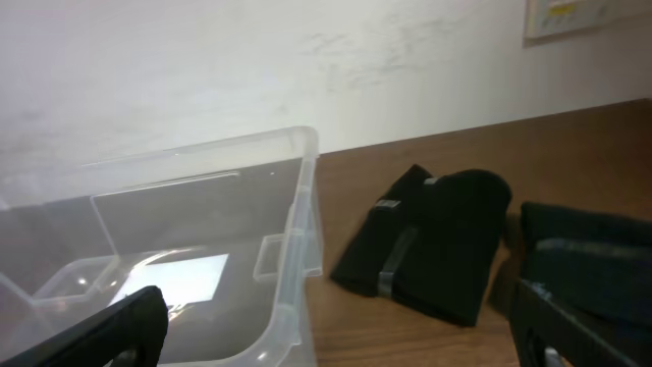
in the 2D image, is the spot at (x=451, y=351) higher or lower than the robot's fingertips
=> lower
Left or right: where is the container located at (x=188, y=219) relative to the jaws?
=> left
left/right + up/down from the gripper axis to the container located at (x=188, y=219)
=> left 17.0 cm, down 14.2 cm
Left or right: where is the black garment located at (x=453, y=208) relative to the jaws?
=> right
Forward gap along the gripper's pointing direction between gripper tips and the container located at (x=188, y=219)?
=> 28.3 cm
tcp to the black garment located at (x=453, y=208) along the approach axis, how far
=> 22.0 cm
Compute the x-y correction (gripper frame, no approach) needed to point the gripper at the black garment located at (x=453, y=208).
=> right 13.0 cm, down 9.0 cm
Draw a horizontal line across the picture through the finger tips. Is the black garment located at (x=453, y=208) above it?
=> yes
